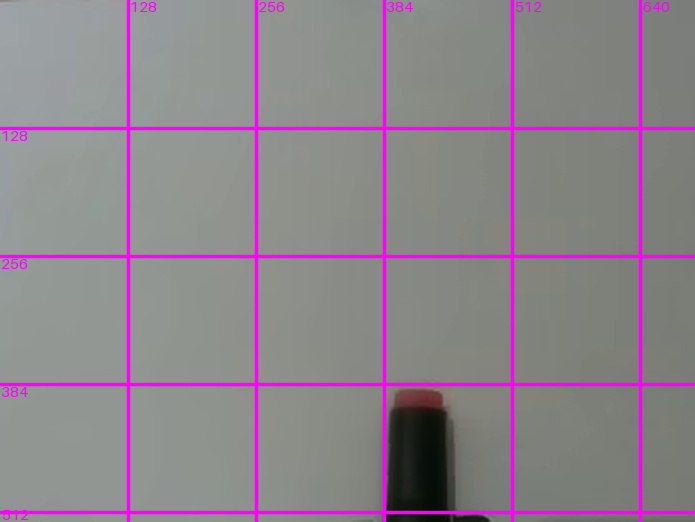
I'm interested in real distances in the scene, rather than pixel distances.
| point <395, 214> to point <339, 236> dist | 17 millimeters. |
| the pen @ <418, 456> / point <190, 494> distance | 60 millimeters. |
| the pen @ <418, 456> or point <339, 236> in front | The pen @ <418, 456>. |
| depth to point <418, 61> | 245 millimeters. |
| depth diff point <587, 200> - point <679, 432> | 34 millimeters. |
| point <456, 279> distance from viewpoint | 211 millimeters. |
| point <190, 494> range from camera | 191 millimeters. |
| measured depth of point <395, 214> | 221 millimeters. |
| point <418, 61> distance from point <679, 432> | 132 millimeters. |
